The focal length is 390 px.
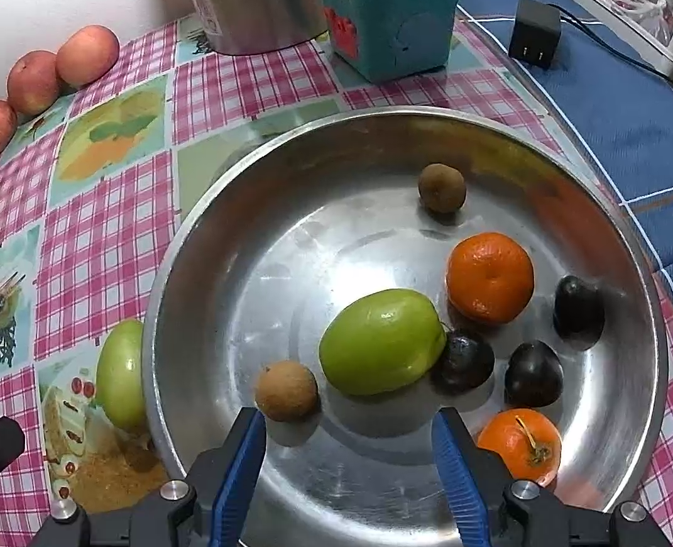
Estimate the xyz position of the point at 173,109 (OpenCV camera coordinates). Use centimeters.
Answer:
(-12.8, -13.2, 26.7)

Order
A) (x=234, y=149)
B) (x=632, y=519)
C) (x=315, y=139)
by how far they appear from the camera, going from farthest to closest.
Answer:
(x=234, y=149) > (x=315, y=139) > (x=632, y=519)

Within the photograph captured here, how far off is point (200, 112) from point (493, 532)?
0.297 meters

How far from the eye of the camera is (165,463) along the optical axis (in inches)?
5.07

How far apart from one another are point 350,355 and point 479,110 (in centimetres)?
19.0

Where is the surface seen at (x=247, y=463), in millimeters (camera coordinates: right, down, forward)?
(-23, 48, 89)

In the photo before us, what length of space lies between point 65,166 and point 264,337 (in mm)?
249

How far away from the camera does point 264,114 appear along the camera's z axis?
248 mm

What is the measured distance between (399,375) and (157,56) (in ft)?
1.248

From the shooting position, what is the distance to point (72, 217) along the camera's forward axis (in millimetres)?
237

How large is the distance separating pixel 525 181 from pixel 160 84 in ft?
0.986

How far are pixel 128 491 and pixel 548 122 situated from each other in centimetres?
34.0

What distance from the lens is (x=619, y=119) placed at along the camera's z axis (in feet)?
0.735

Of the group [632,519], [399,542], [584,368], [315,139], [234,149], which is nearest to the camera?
[632,519]

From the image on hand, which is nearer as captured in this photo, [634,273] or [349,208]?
[634,273]

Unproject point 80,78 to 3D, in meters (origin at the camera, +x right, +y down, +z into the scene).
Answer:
(-0.274, -0.220, 0.310)

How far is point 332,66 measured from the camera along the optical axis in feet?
0.875

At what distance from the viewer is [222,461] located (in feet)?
0.271

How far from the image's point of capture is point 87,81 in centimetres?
31.8

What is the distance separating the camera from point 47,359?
190 millimetres

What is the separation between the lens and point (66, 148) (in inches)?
10.82

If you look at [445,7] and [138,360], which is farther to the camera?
[445,7]

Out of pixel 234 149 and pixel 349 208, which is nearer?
pixel 349 208
